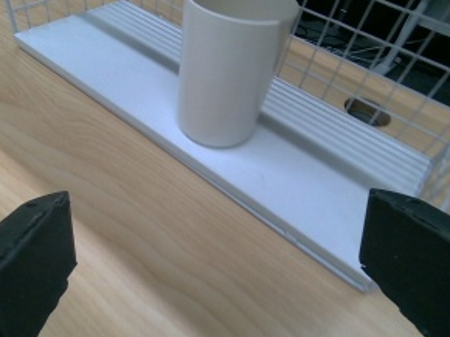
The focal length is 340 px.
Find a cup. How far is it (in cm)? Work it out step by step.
Position in the image: (233, 67)
Edges: (181, 66), (275, 73)
Span in pixels = √((275 − 181)² + (73 − 66)²) = 94 px
True span ≈ 6.4 cm
Depth = focal length × true span / span in pixels = 340 × 6.4 / 94 = 23.1 cm
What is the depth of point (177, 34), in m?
0.38
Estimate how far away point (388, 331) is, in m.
0.20
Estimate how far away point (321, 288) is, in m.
0.22
